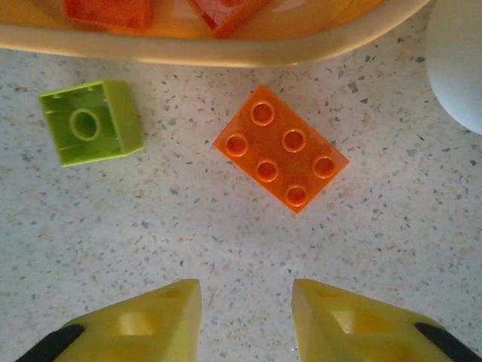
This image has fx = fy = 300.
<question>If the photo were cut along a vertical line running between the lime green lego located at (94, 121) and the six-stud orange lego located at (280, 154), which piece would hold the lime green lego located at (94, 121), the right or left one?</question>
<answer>Left.</answer>
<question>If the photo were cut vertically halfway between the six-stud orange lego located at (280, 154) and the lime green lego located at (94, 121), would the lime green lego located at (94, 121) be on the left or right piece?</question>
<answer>Left.</answer>
